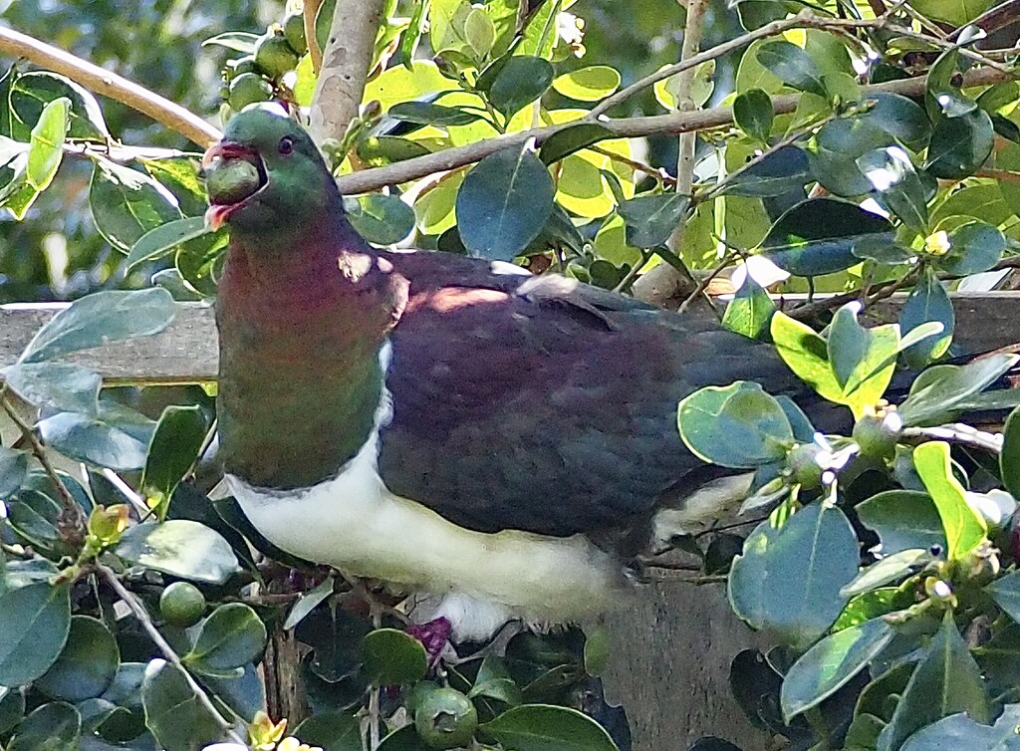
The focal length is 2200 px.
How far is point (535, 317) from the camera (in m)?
1.144
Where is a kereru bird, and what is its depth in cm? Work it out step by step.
Pixel: (449, 404)
Edges: (224, 282), (714, 516)
Size in the image = sqrt((714 - 224)^2 + (516 - 282)^2) = 543 px
True size ≈ 27.7 cm
Depth = focal length * true size / size in the image = 2200 * 27.7 / 543 = 112.2 cm
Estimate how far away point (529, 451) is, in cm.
112.2
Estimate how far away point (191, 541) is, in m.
0.971
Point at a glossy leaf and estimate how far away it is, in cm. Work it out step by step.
Pixel: (102, 322)
Edges: (23, 352), (175, 303)
Size in the image = sqrt((175 - 23)^2 + (352 - 303)^2) = 160 px
True size ≈ 7.0 cm
Depth = focal length * true size / size in the image = 2200 * 7.0 / 160 = 96.2 cm
